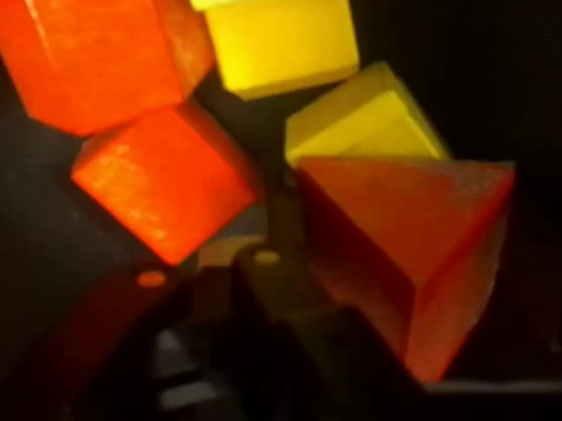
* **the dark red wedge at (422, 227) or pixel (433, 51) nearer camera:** dark red wedge at (422, 227)
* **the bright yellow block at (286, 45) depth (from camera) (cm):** 14
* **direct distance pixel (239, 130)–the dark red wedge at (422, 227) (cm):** 7
